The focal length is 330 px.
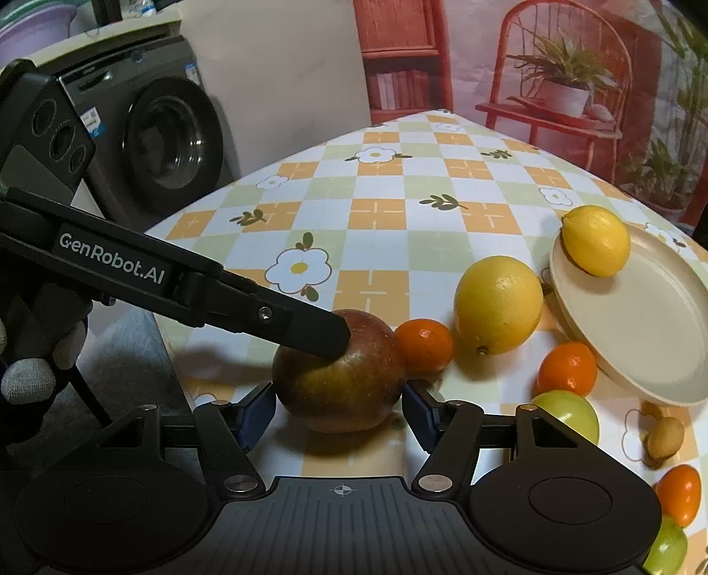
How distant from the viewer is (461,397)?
0.18 meters

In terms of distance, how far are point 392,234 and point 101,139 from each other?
0.84 meters

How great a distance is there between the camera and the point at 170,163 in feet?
3.34

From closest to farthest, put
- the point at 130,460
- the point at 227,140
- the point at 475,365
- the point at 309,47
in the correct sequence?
the point at 130,460
the point at 475,365
the point at 309,47
the point at 227,140

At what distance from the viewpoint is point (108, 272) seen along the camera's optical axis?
0.236 ft

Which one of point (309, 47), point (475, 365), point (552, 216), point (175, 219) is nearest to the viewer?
point (475, 365)

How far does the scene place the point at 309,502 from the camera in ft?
0.17

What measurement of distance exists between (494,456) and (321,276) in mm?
185

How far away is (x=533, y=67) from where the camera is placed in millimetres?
540

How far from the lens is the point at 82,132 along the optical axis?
0.12 metres

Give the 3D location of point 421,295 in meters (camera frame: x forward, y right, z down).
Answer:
(0.237, 0.060, -0.010)

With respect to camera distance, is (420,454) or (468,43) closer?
(420,454)

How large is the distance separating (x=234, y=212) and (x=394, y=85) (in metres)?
0.60

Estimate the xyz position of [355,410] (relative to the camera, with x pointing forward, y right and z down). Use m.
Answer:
(0.128, 0.007, 0.041)

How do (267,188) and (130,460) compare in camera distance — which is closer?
(130,460)

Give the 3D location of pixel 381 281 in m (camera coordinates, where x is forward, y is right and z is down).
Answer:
(0.252, 0.032, -0.021)

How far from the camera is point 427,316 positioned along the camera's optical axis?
0.22 metres

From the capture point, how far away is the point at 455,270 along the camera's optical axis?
9.81 inches

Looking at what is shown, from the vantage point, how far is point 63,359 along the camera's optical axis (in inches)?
4.28

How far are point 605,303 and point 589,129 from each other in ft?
2.59

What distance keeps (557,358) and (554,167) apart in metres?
0.35

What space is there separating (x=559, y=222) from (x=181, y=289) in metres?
0.34

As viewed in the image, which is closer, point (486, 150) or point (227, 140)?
point (486, 150)
